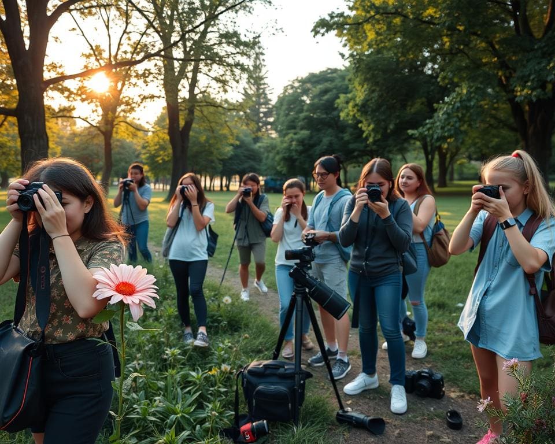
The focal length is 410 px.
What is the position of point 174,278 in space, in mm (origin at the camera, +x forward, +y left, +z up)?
(4531, 1132, -622)

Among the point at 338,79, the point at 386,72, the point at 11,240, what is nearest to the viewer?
the point at 11,240

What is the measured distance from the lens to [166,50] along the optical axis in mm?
10453

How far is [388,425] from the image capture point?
325 cm

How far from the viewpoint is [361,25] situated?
13.2m

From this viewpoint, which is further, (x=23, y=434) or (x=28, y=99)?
(x=28, y=99)

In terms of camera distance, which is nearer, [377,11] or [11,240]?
[11,240]

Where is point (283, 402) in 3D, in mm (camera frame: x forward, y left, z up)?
(2873, -42, -1264)

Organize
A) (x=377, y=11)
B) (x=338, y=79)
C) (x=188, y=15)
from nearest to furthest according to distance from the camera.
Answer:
(x=188, y=15) < (x=377, y=11) < (x=338, y=79)

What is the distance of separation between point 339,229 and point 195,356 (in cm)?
188

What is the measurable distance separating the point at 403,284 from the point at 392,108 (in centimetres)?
1666

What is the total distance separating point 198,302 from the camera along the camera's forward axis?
449 centimetres

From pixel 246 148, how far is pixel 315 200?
5729 cm

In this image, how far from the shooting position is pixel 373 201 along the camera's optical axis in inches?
125

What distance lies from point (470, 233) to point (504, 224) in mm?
464

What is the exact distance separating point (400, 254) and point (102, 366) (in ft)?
8.35

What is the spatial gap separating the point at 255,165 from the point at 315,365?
187 ft

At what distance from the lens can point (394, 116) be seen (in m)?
18.6

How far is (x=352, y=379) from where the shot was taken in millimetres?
4023

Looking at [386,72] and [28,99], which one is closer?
[28,99]

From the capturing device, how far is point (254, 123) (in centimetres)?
2245

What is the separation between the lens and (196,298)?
448 cm

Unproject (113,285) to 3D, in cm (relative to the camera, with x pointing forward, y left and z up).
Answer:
(148, 59, -23)
